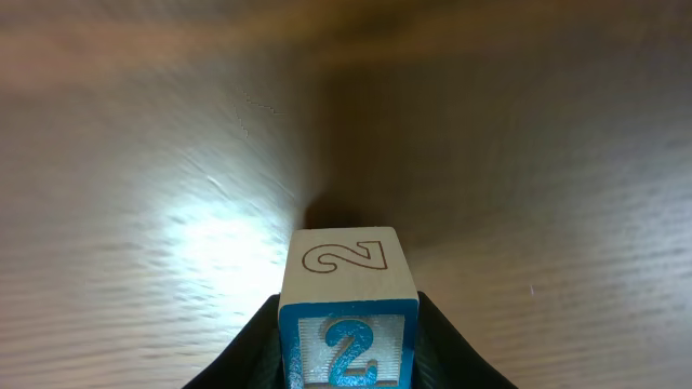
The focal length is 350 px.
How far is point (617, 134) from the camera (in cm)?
10.0
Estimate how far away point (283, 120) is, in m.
0.096
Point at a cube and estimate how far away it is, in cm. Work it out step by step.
Location: (349, 295)
Edge pixels: (279, 307), (417, 307)
Size in pixels = 417 - 279 = 138 px
Real size ~ 2.9 cm
Depth = focal length * real size / size in pixels = 350 * 2.9 / 138 = 7.4 cm
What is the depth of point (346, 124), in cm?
9.7
